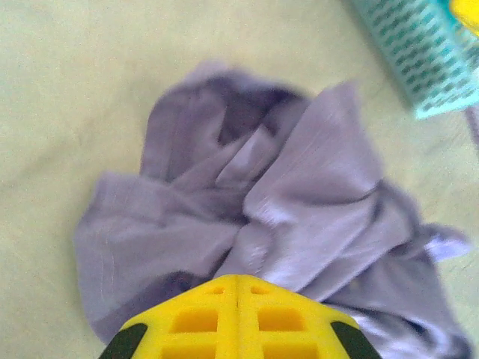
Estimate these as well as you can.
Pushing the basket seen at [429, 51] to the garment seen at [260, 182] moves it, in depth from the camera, closer
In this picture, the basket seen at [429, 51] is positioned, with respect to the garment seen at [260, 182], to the right.
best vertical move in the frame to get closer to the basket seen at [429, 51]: up
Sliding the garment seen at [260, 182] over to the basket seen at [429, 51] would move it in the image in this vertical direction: up.
